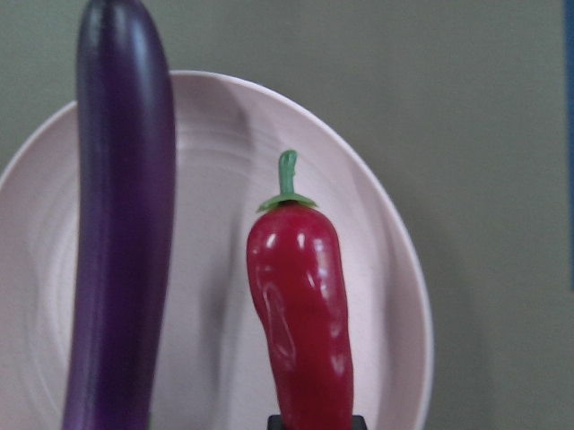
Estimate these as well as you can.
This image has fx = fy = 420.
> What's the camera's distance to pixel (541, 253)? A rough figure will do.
19 cm.
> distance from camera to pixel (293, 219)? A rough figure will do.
16 cm.
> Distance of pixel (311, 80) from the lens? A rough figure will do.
21 cm.
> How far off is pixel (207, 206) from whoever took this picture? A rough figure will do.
22 cm.
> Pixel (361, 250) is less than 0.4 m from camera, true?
Yes.
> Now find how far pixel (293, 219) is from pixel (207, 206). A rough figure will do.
7 cm.
